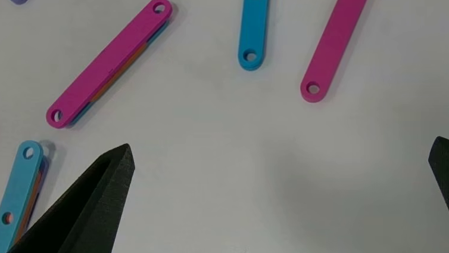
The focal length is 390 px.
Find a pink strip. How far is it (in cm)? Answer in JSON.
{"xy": [150, 19], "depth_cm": 29.0}
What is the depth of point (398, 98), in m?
0.257
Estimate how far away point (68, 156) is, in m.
0.295
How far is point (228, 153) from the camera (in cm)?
27.1
